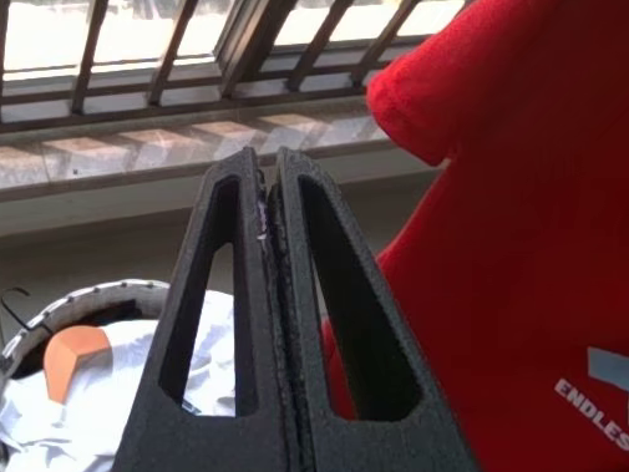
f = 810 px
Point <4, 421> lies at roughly 100.9 cm from the camera.
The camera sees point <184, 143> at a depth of 126.8 cm.
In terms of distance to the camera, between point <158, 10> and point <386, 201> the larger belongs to point <386, 201>.
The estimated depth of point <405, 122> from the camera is 41.6 cm.
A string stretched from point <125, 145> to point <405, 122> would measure 87.3 cm.
